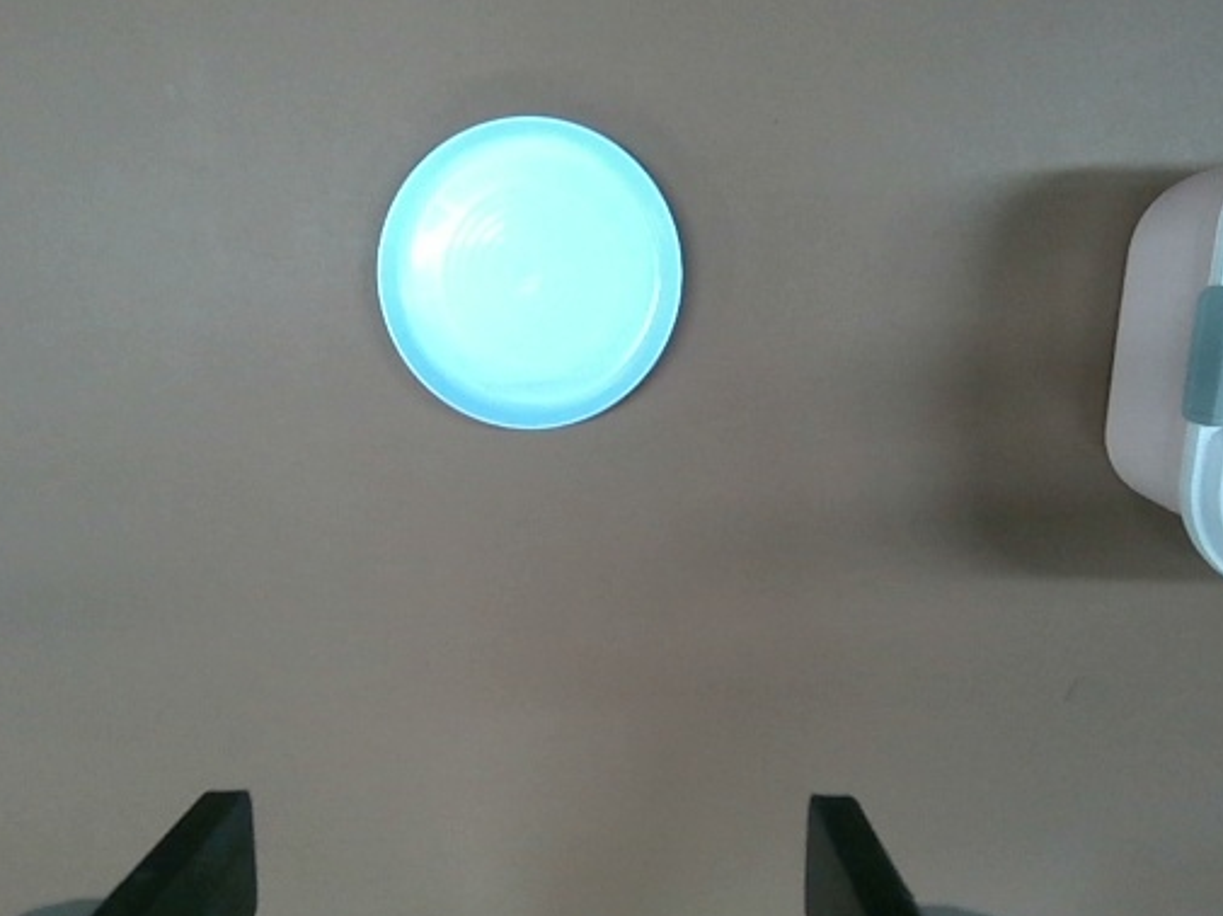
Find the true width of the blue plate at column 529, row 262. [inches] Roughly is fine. It's about 7 inches across.
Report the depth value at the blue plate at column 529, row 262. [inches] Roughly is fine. Its depth is about 23 inches.
